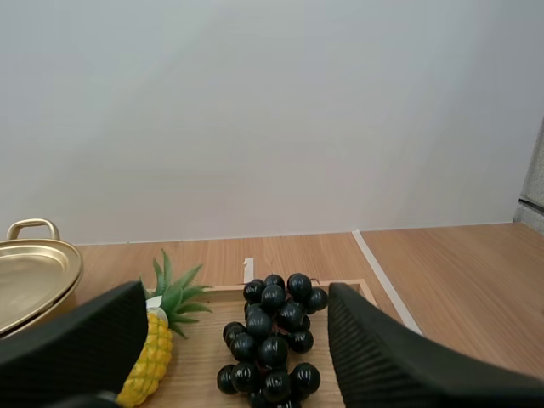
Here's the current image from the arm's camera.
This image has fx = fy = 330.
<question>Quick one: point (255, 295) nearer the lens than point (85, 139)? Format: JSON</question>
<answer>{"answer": true}</answer>
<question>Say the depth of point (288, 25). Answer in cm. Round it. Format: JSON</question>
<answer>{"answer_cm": 39}</answer>
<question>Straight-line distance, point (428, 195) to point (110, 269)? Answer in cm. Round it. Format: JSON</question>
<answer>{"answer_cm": 47}</answer>
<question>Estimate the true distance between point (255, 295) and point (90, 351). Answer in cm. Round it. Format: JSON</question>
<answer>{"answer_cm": 24}</answer>
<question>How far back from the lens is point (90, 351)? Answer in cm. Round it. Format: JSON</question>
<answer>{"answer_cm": 8}</answer>
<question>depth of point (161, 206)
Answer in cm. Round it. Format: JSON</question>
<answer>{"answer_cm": 48}</answer>
